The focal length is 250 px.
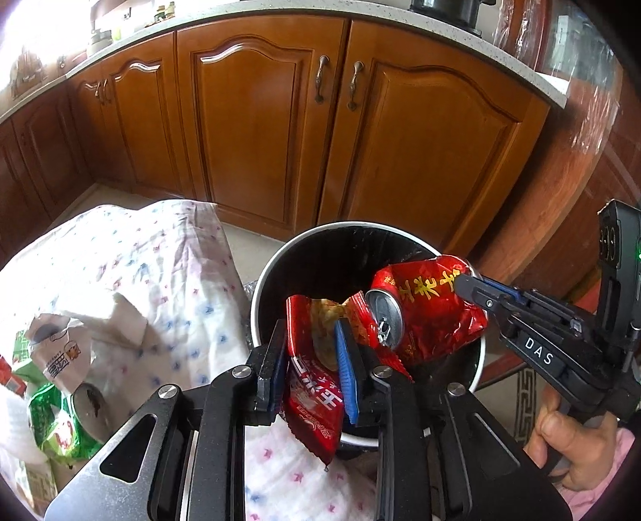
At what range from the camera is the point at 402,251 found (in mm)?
243

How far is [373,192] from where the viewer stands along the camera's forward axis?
0.568 meters

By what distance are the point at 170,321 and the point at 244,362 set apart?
7.1 cm

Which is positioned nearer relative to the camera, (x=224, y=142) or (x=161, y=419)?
(x=161, y=419)

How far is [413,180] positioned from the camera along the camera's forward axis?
1.653 feet

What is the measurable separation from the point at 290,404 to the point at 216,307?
0.131 metres

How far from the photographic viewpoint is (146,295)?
18.4cm

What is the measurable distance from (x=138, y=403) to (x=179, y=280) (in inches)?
4.47

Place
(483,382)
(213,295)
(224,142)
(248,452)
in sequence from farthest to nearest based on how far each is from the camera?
(224,142) > (483,382) > (213,295) > (248,452)

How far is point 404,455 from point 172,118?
82.7 cm

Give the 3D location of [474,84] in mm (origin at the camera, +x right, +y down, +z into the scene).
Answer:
(312, -336, 292)

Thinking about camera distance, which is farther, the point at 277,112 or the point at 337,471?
the point at 277,112

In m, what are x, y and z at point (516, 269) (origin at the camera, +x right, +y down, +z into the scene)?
(0.485, 0.014, 0.425)

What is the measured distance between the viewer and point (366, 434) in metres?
0.119

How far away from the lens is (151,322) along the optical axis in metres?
0.169

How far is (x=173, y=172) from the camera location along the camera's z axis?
0.731m

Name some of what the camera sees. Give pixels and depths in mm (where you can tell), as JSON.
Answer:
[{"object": "red snack wrapper", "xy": [317, 397], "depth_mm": 83}, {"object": "white paper packet", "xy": [60, 353]}, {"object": "cloth-covered table", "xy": [160, 257], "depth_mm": 212}, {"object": "crushed red drink can", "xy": [425, 309], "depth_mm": 163}, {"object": "round black trash bin", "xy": [321, 245], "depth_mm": 231}]

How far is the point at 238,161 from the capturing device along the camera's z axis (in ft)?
2.055
